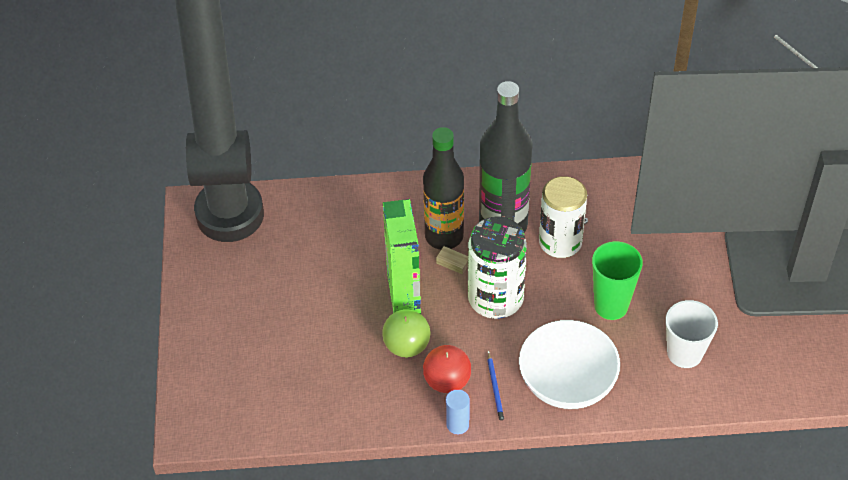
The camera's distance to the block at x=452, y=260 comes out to 7.4 feet.
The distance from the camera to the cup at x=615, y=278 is 7.3 feet.
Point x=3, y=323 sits 9.9 feet from the camera.
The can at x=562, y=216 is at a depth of 7.2 feet.
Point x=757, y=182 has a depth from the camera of 6.9 feet.
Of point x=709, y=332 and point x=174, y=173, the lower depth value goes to point x=709, y=332.
